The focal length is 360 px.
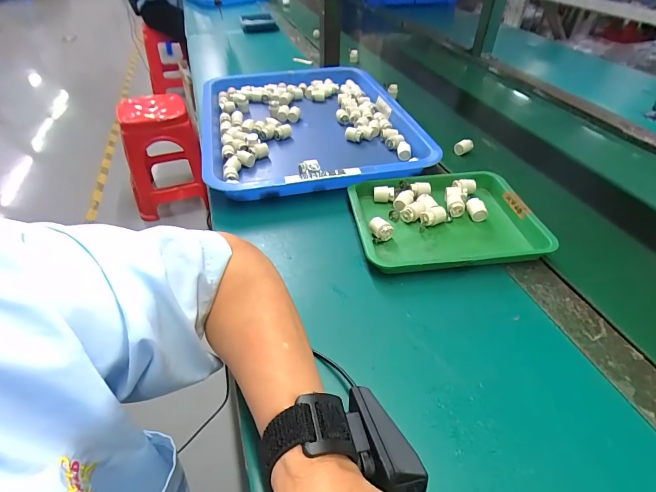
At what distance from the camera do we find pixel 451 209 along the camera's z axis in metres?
0.454

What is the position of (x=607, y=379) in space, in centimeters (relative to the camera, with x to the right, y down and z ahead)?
(24.2, 11.5, 30.8)

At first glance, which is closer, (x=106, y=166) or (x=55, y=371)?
(x=55, y=371)

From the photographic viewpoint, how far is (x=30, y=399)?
16.6cm

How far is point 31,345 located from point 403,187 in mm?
423

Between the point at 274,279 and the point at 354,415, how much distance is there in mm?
117

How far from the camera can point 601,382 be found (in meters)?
0.306

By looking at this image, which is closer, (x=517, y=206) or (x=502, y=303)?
(x=502, y=303)

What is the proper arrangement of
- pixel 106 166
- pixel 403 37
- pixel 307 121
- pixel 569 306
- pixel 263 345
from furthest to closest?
1. pixel 106 166
2. pixel 403 37
3. pixel 307 121
4. pixel 569 306
5. pixel 263 345

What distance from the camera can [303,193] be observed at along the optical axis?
1.640 feet

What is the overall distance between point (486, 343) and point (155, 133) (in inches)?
61.68

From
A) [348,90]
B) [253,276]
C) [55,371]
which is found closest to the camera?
[55,371]

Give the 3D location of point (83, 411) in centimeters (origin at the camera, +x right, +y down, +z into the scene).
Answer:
(-12.8, 8.7, 18.7)

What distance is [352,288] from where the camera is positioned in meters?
0.374

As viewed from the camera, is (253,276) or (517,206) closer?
(253,276)

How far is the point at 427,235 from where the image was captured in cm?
43.6

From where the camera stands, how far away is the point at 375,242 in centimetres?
42.6

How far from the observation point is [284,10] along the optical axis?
5.940 ft

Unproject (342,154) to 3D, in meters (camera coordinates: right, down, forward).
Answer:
(0.025, -0.159, 0.614)

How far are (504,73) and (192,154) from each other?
1.231 metres

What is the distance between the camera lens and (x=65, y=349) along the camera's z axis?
0.168 m

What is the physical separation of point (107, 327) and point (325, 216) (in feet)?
1.027

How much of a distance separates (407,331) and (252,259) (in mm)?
161
